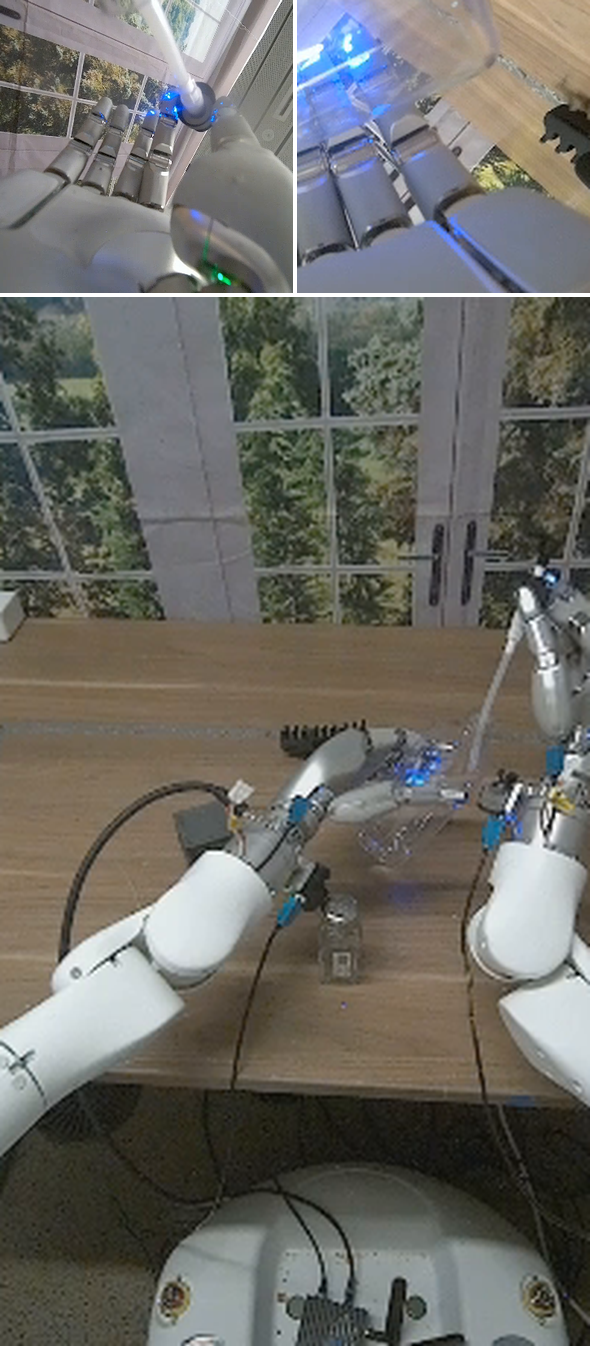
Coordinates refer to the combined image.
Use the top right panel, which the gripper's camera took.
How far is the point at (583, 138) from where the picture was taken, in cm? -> ~27.9 cm
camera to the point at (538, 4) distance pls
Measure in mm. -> ~253 mm
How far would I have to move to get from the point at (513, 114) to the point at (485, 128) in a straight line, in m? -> ~0.139 m
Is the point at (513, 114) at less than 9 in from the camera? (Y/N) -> N
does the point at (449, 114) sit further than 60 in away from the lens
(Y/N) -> N
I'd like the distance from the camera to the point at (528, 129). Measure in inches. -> ~17.5 in
